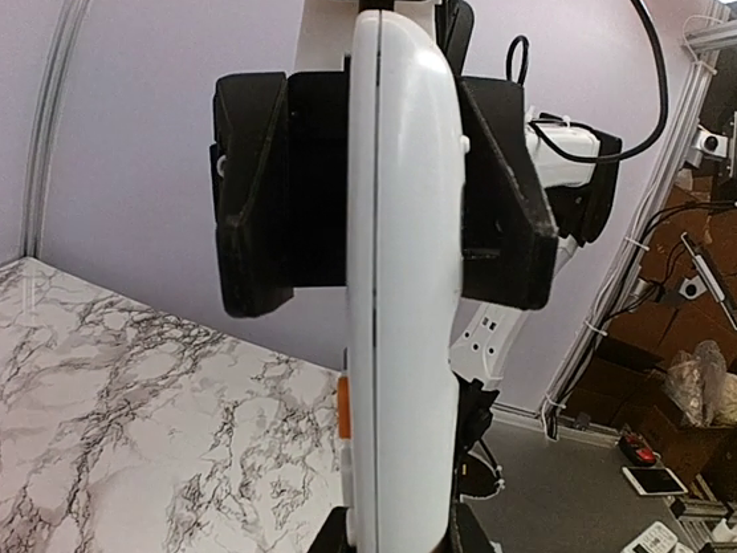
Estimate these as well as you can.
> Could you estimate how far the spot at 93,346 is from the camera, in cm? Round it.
53 cm
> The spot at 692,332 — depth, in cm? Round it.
163 cm
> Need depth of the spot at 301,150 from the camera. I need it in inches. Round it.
5 in
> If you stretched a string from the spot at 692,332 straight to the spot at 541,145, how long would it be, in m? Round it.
1.88 m
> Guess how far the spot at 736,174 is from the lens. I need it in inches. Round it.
20 in
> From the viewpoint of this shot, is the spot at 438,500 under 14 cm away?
yes
